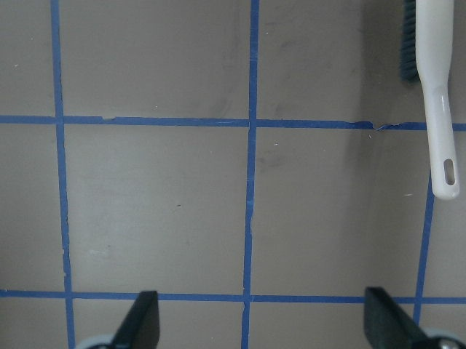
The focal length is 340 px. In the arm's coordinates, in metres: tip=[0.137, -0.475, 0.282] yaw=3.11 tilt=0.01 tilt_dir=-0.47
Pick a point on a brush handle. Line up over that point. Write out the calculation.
Brush handle: pixel (434, 14)
Going straight down, the gripper lands at: (245, 198)
Offset right in the picture ≈ 0.204 m
Offset up in the picture ≈ 0.208 m
Picture right, in the arm's axes = (cos(yaw), sin(yaw)) = (cos(3.11), sin(3.11)) = (-1.000, 0.032)
Picture up, in the arm's axes = (-sin(yaw), cos(yaw)) = (-0.032, -1.000)
Move = offset right × picture right + offset up × picture up = 0.204 × (-1.000, 0.032) + 0.208 × (-0.032, -1.000) = (-0.211, -0.201) m
Goal = tip + move = (0.137, -0.475) + (-0.211, -0.201) = (-0.074, -0.676) m
Length of the move = √((-0.211)² + (-0.201)²) = 0.291 m
Lined up before the move (within 0.02 m)? 0.291 ≥ 0.02, so no
